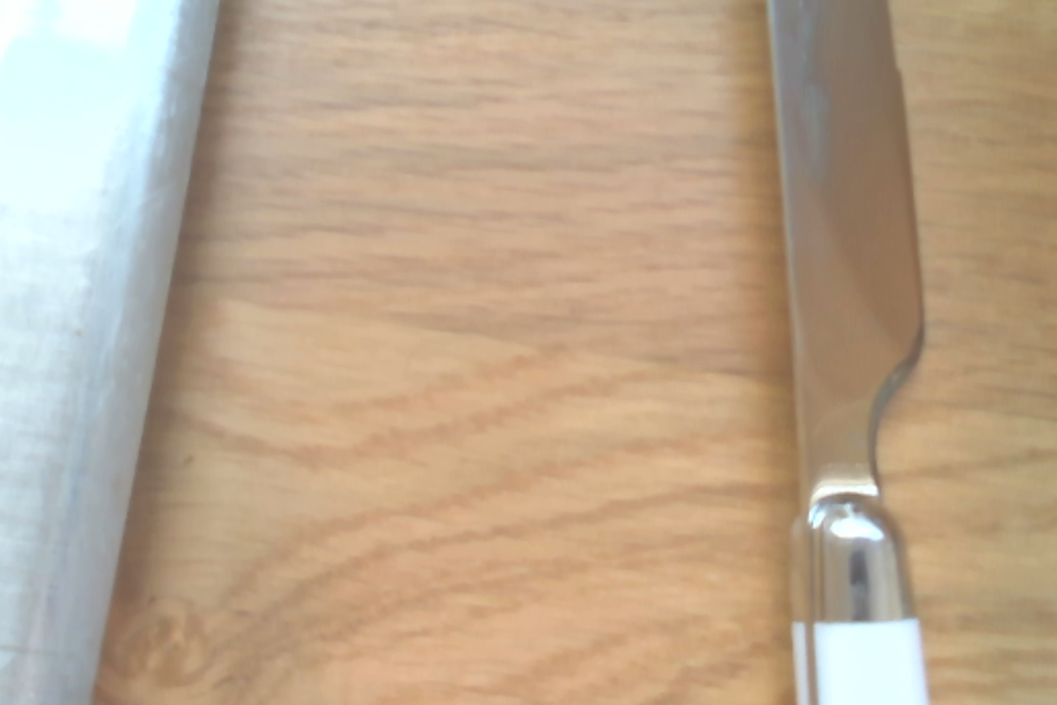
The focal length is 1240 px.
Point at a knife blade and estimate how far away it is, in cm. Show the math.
Location: (840, 111)
Opposite edges: (795, 371), (912, 365)
Span in the image = sqrt((912 - 795)**2 + (371 - 365)**2) = 117 px
Actual span ~ 1.4 cm
Distance from the camera = focal length * actual span / span in the image = 1240 * 1.4 / 117 = 14.8 cm
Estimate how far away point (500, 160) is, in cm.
15.5
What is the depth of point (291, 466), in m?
0.15
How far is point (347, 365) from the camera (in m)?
0.15
